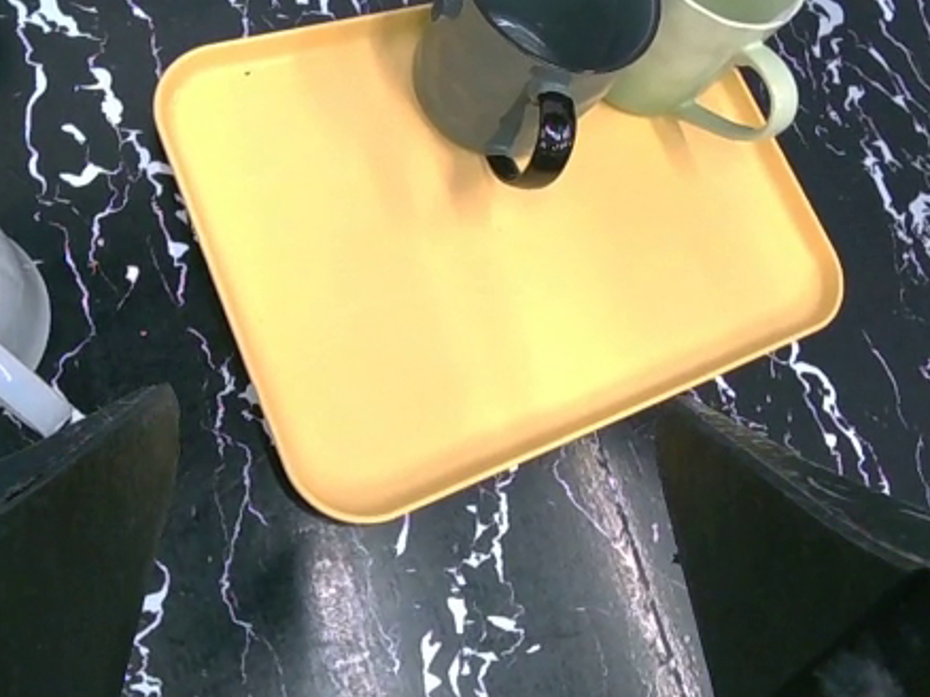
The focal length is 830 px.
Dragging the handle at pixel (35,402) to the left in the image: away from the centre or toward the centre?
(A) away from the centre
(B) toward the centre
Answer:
(A) away from the centre
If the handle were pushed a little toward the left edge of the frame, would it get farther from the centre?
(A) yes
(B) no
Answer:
(A) yes
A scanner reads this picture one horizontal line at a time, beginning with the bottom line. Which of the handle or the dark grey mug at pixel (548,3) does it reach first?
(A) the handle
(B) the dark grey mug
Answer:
(A) the handle
